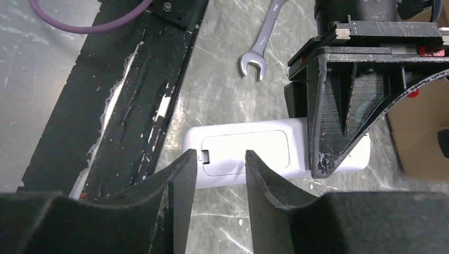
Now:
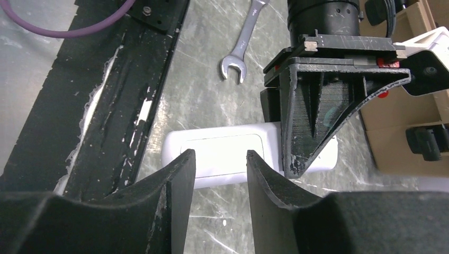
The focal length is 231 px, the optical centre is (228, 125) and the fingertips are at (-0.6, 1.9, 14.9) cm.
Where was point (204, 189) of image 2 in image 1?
[221, 188]
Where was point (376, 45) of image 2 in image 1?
[418, 31]
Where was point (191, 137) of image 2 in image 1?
[212, 133]
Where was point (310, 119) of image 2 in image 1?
[340, 115]
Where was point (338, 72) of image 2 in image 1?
[373, 62]
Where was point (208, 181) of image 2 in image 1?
[225, 179]
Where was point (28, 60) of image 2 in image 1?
[54, 56]
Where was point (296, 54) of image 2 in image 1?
[325, 43]
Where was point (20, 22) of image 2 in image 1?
[46, 19]
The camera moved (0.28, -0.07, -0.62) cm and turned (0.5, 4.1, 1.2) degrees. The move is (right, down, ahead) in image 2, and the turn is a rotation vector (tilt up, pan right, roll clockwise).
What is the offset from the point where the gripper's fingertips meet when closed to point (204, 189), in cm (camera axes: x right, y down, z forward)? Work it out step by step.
In image 1: (221, 188)
Lens distortion: small
Without the rotation = (221, 188) rotated by (-0.5, -4.1, -1.2) degrees = (206, 191)
Disparity in x = 206 - 204 = 2 px, too small to triangulate
Depth by eye ≈ 32.4 cm
Right of the camera = (x - centre x) * depth / focal length = (204 - 228) * 32.4 / 231 = -3.4 cm
Down from the camera = (y - centre y) * depth / focal length = (189 - 125) * 32.4 / 231 = 9.0 cm
From the fingertips = (right, down, depth) - fingertips = (-3.4, 9.0, 32.4) - (-0.6, 1.9, 14.9) = (-2.8, 7.1, 17.5) cm
Is that point where the fingertips would close? no
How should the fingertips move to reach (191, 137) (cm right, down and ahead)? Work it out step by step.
In image 1: (212, 133)
Lens distortion: small
Without the rotation = (212, 133) rotated by (-0.5, -4.1, -1.2) degrees = (195, 136)
Disparity in x = 195 - 191 = 4 px, too small to triangulate
Depth by eye ≈ 17.1 cm
Right of the camera = (x - centre x) * depth / focal length = (191 - 228) * 17.1 / 231 = -2.7 cm
Down from the camera = (y - centre y) * depth / focal length = (137 - 125) * 17.1 / 231 = 0.9 cm
From the fingertips = (right, down, depth) - fingertips = (-2.7, 0.9, 17.1) - (-0.6, 1.9, 14.9) = (-2.1, -1.0, 2.2) cm
Is that point where the fingertips would close? no
